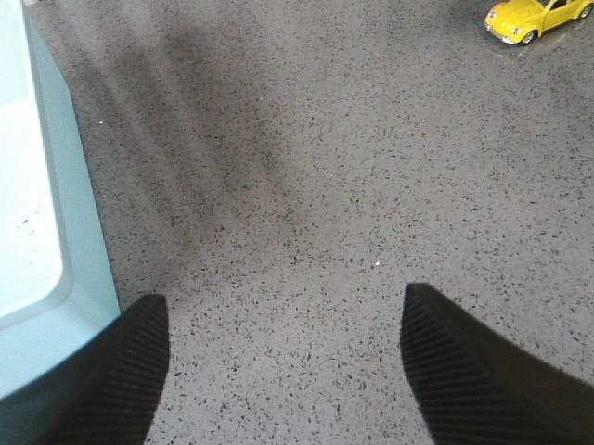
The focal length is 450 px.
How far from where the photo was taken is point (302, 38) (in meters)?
0.472

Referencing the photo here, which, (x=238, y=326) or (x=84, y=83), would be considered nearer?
(x=238, y=326)

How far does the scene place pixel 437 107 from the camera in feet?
1.315

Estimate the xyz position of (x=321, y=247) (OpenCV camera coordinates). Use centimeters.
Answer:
(1.8, 3.4, 33.7)

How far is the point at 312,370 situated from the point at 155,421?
3.99 inches

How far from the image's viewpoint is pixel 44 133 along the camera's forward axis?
29.5 centimetres

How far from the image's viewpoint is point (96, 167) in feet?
1.333

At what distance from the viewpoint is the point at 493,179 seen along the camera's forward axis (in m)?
0.354

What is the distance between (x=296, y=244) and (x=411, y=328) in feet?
0.772

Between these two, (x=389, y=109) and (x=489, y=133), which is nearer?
(x=489, y=133)

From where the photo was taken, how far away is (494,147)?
1.214 ft

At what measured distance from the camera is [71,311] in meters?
0.250

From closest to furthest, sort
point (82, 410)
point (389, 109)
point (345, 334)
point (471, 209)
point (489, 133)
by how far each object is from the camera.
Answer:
point (82, 410)
point (345, 334)
point (471, 209)
point (489, 133)
point (389, 109)

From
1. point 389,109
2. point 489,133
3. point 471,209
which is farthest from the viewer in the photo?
point 389,109

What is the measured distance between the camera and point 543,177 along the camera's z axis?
1.147 feet

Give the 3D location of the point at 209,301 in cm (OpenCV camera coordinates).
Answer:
(-6.3, 7.1, 32.3)

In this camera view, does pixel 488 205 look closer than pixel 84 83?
Yes

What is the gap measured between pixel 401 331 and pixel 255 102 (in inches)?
13.62

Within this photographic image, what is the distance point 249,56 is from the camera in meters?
0.467

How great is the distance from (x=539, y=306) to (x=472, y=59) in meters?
0.243

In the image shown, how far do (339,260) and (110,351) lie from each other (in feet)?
0.833

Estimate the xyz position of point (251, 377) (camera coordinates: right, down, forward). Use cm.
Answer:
(-2.9, 11.2, 29.1)

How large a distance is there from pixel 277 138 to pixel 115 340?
324 mm
